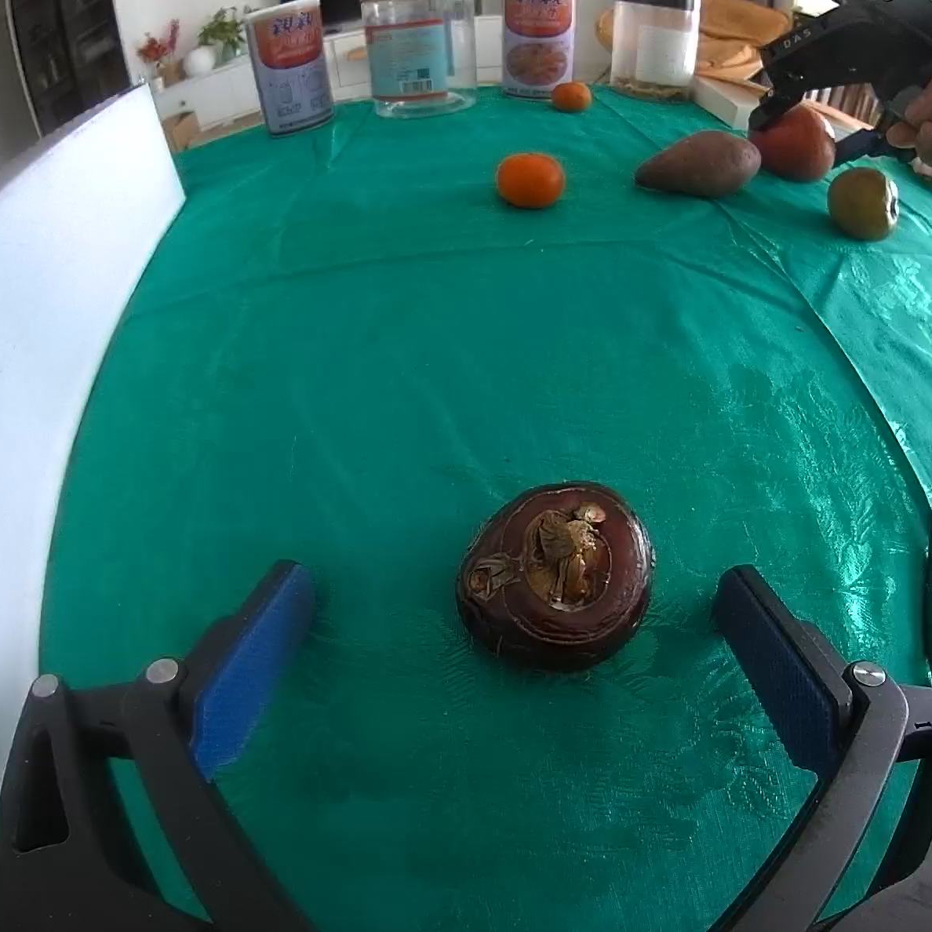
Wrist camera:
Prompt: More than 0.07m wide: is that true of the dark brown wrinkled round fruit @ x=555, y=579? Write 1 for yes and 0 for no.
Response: 0

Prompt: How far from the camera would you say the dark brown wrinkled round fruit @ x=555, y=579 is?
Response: The dark brown wrinkled round fruit @ x=555, y=579 sits about 0.092m away.

